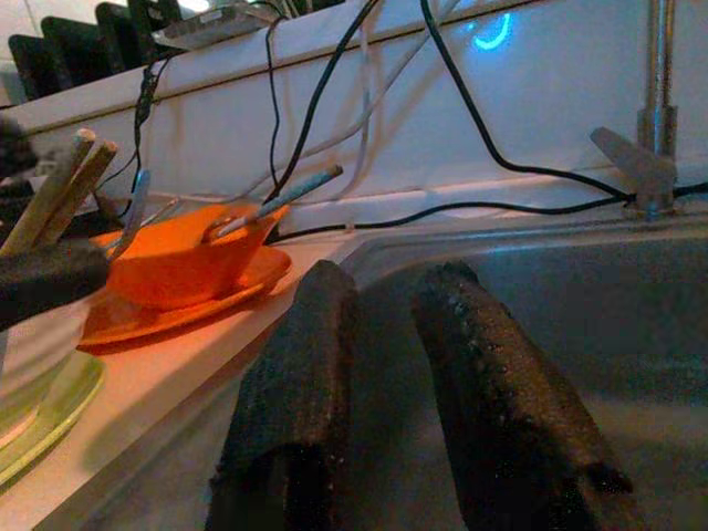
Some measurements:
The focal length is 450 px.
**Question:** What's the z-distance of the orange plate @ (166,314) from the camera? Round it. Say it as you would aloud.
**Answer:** Thirty-five centimetres

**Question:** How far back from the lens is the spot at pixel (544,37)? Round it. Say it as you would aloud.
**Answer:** Forty centimetres

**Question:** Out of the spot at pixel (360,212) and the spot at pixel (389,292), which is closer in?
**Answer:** The spot at pixel (389,292)

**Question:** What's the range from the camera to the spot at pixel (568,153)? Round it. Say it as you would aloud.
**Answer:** Forty-two centimetres

